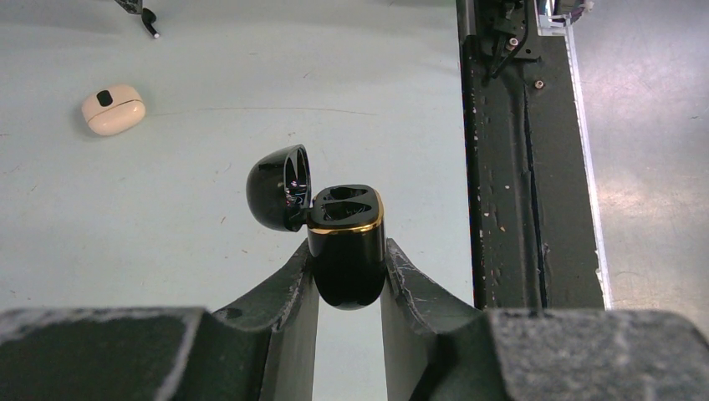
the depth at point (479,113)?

39 centimetres from the camera.

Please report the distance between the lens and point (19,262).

I'd estimate 32 centimetres.

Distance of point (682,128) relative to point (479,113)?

My estimate is 24 centimetres.

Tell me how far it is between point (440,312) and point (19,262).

About 41 centimetres.

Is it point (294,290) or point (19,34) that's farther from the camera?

My answer is point (19,34).

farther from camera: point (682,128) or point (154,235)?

My answer is point (682,128).

